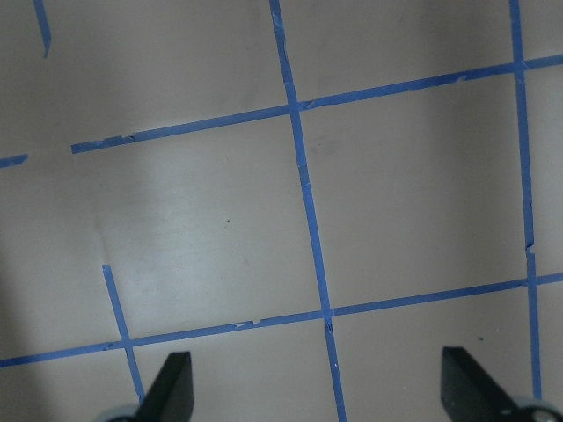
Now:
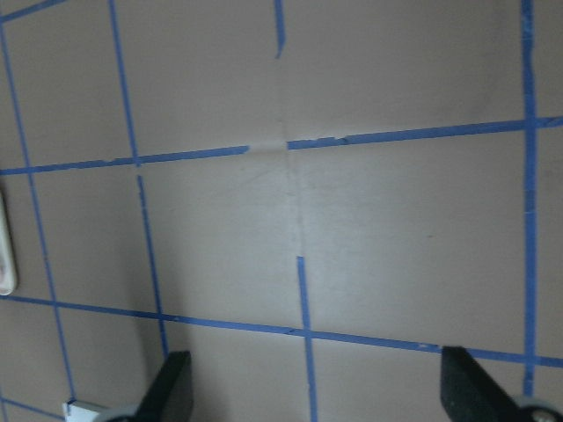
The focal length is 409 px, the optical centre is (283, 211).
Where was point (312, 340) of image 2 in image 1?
[133, 349]
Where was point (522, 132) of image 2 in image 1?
[288, 115]
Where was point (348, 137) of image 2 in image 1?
[135, 134]
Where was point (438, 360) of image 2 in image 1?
[256, 335]
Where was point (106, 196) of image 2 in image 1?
out of view
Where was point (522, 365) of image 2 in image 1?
[322, 319]
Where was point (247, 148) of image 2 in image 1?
[26, 156]
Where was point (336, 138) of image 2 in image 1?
[123, 136]
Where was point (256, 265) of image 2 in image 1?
[58, 283]
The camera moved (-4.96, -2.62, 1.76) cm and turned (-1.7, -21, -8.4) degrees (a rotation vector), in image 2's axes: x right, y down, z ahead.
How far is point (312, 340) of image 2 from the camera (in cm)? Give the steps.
Match in image 1: (133, 349)
Lens distortion: small
Without the rotation = (133, 349) rotated by (1.7, 21, 8.4) degrees = (273, 316)
Disparity in x = 273 - 312 = -39 px
Pixels from centre = 273 - 283 = -10 px
Depth = (focal length · move right - pixels from centre · move ahead) / disparity = (409 · (-4.96) - (-10) · 1.76) / (-39) = (-2028.64 - (-17.6)) / (-39) = -2011.04 / (-39) = 51.6 cm
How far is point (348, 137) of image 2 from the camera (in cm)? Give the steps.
Match in image 1: (135, 134)
Lens distortion: small
Without the rotation = (135, 134) rotated by (1.7, 21, 8.4) degrees = (303, 117)
Disparity in x = 303 - 348 = -45 px
Pixels from centre = 303 - 283 = 20 px
Depth = (focal length · move right - pixels from centre · move ahead) / disparity = (409 · (-4.96) - 20 · 1.76) / (-45) = (-2028.64 - 35.2) / (-45) = -2063.84 / (-45) = 45.9 cm
